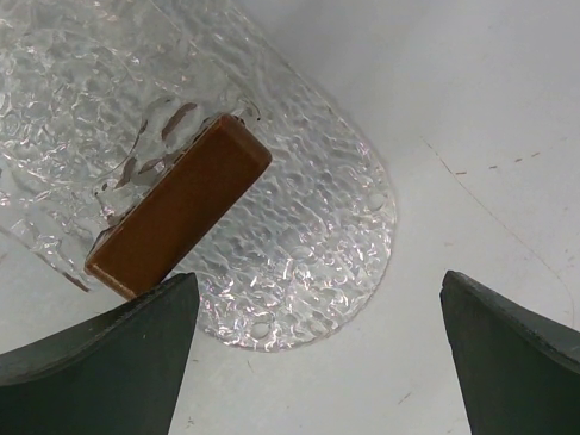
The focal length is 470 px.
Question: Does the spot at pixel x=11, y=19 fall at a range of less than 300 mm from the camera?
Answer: Yes.

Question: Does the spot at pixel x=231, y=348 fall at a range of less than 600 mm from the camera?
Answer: Yes.

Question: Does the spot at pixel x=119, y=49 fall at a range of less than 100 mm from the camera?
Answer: No.

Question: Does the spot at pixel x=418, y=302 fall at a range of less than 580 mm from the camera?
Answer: Yes.

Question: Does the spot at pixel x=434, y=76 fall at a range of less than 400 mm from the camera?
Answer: Yes.

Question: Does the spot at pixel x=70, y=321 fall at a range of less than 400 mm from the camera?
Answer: Yes.

